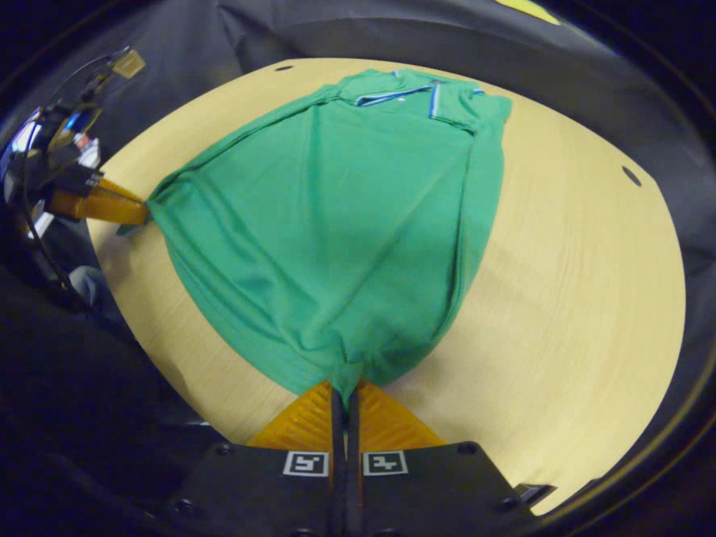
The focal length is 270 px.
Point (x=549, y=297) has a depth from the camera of 144 millimeters.
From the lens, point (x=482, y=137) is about 231 millimeters away.
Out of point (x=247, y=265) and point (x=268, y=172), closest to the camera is point (x=247, y=265).
